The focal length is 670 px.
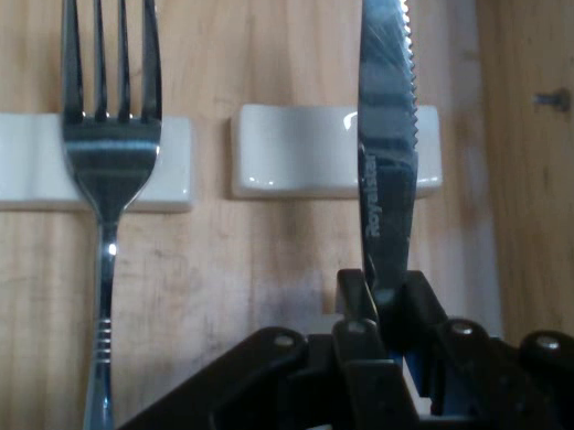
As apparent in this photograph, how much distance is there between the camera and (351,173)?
0.23m

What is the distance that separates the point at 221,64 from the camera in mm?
250

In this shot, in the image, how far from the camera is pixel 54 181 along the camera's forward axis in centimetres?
21.9

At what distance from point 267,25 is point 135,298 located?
0.11 m

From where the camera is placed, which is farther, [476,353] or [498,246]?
[498,246]

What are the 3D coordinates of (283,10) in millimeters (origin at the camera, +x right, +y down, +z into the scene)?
(-2, -79, 257)

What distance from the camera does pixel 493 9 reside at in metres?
0.26

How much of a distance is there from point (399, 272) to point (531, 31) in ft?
0.38

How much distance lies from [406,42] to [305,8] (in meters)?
0.10

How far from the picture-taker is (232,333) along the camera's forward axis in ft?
0.76

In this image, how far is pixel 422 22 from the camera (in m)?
0.27

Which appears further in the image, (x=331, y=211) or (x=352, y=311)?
(x=331, y=211)

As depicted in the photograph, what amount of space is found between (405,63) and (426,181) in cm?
7.7

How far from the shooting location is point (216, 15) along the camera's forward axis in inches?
9.97

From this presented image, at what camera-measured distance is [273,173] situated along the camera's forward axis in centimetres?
23.1

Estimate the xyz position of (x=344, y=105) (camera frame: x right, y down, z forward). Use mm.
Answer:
(22, -42, 253)

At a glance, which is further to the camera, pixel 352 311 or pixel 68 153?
pixel 68 153
